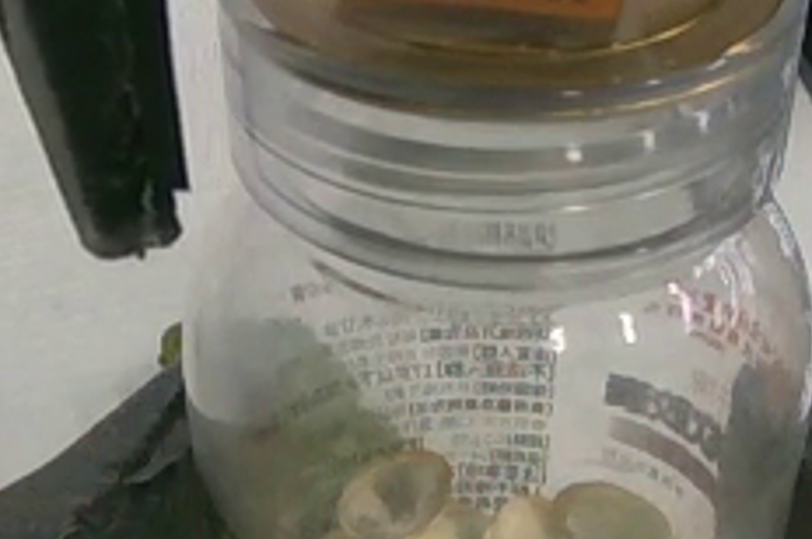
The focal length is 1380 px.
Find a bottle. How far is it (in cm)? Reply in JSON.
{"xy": [502, 316], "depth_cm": 8.9}
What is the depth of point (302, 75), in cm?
8.2
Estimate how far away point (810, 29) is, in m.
0.443
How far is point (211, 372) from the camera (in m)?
0.104
